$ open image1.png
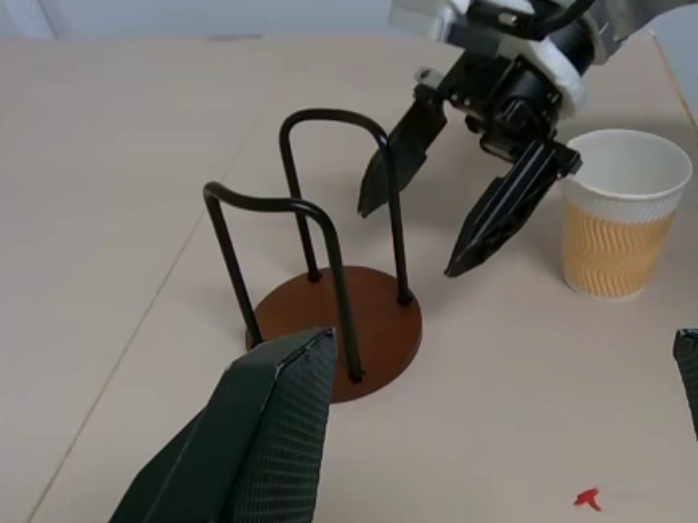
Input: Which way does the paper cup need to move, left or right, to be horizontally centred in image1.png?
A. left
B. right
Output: A. left
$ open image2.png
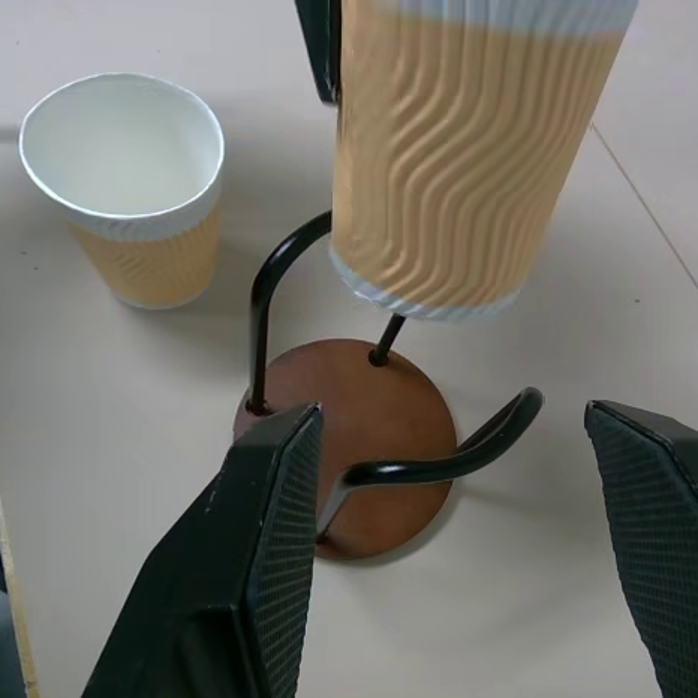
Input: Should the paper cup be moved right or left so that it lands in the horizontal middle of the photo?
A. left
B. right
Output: B. right
